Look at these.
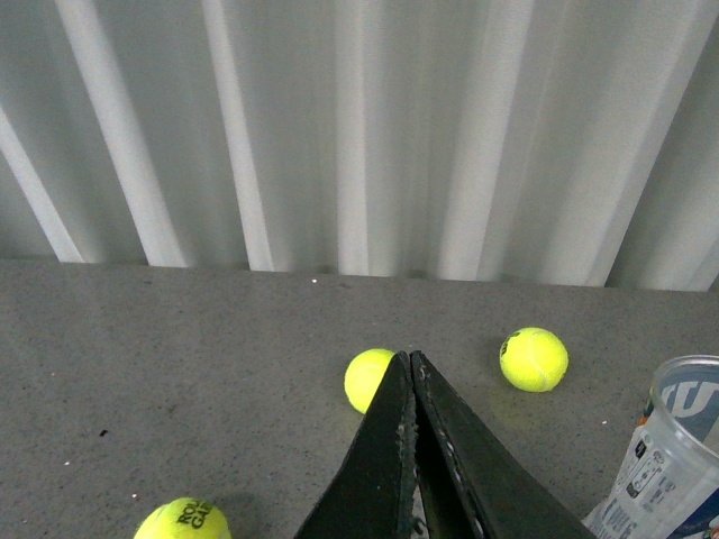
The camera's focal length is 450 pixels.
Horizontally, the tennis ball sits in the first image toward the right.
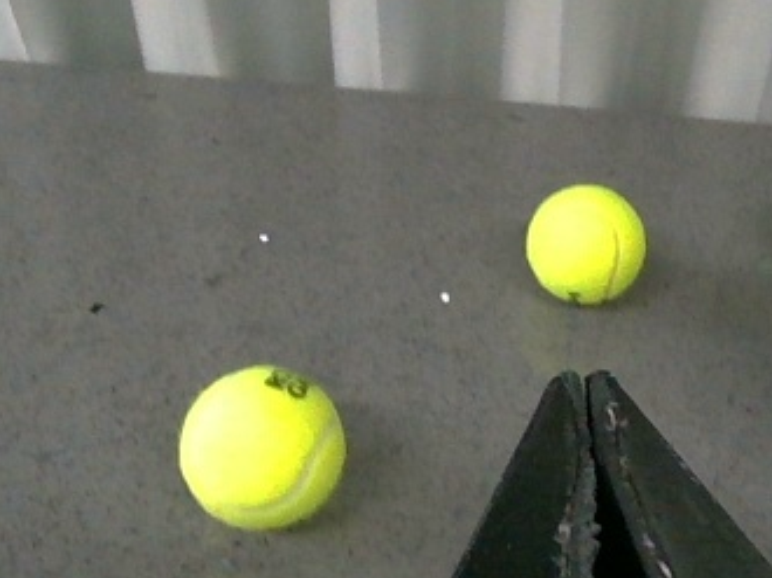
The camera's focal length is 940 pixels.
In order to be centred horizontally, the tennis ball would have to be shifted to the right.
